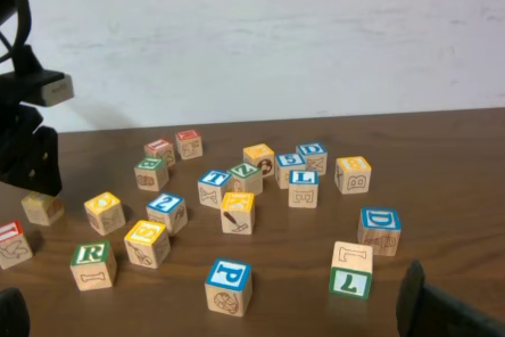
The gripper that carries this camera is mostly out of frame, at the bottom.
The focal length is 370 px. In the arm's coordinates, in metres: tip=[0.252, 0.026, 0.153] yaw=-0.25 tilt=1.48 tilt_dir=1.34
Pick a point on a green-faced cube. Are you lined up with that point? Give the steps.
Green-faced cube: pixel (349, 281)
Going straight down, the gripper lands: below the picture
Error right in the picture ~ 0.092 m
Error up in the picture ~ 0.149 m
Picture right, in the arm's axes = (cos(yaw), sin(yaw)) = (cos(-0.25), sin(-0.25)) = (0.969, -0.247)
Picture up, in the arm's axes = (-sin(yaw), cos(yaw)) = (0.247, 0.969)
Move = error right * picture right + error up * picture up = 0.092 * (0.969, -0.247) + 0.149 * (0.247, 0.969) = (0.126, 0.122) m
New position = tip + move = (0.252, 0.026) + (0.126, 0.122) = (0.378, 0.148) m
Length of the move = sqrt(0.126**2 + 0.122**2) = 0.175 m
Lined up (within 0.02 m)? 0.175 >= 0.02, so no
